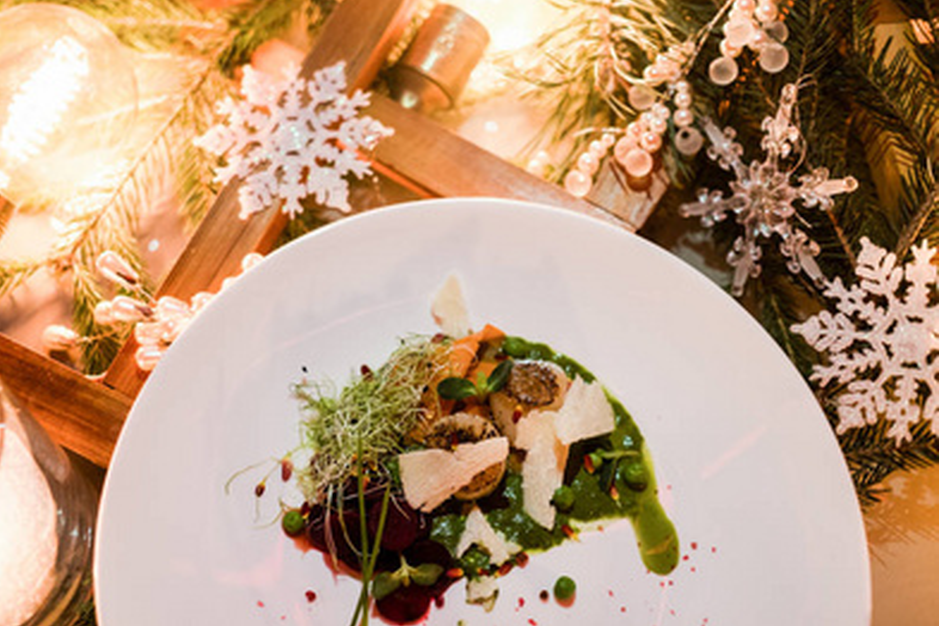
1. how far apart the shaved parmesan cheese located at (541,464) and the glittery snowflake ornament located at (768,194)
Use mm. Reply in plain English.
Estimated: 154 mm.
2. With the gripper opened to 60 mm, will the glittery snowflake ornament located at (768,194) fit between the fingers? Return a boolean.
False
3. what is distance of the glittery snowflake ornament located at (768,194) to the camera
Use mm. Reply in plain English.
It's 578 mm away.
